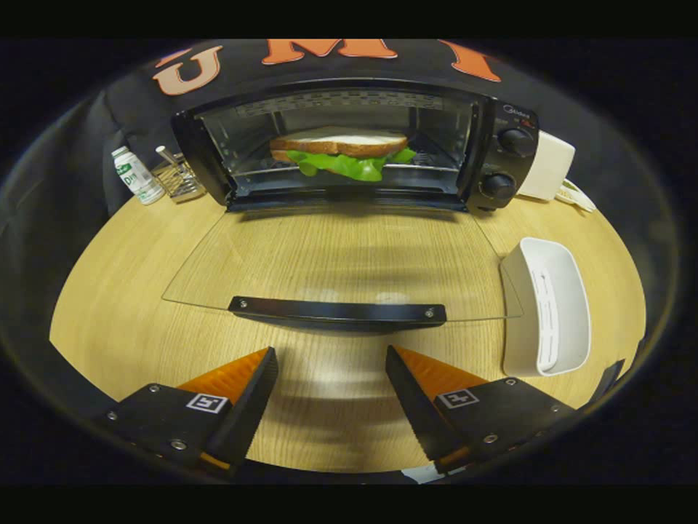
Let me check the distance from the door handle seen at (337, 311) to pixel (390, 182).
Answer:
About 19.1 cm.
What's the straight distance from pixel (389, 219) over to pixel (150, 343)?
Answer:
About 31.7 cm.
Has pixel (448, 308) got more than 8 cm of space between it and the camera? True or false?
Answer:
True.
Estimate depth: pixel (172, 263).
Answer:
About 25.0 cm.
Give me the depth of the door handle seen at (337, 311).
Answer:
About 18.0 cm.
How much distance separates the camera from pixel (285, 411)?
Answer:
About 14.1 cm.
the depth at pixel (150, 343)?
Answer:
About 17.5 cm.
